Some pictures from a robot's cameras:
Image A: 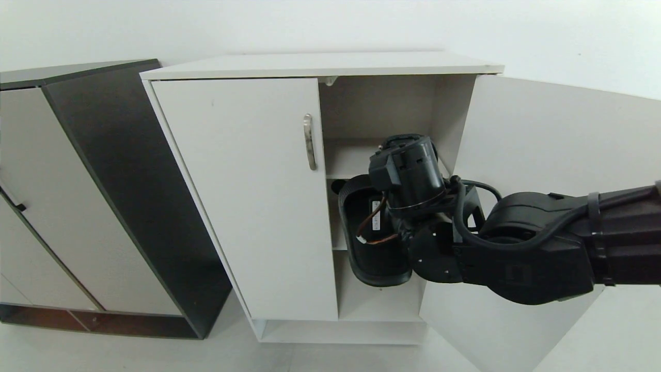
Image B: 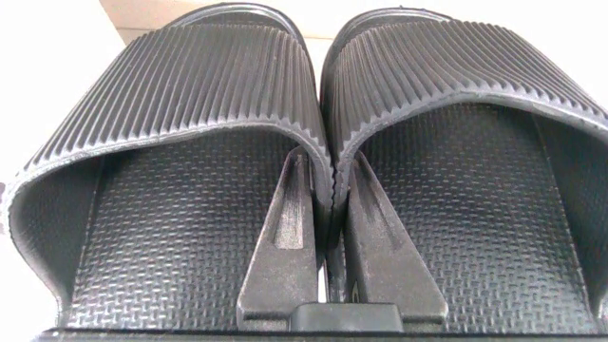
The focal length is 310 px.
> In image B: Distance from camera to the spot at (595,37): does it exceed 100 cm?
no
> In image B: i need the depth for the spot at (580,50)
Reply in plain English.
About 46.6 cm from the camera.
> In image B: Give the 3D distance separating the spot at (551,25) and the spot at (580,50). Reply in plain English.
Somewhere around 8.4 cm.
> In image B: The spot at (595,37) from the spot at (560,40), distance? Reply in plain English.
Approximately 4.4 cm.
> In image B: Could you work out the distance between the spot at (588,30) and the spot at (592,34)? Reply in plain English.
Around 1.1 cm, point to point.
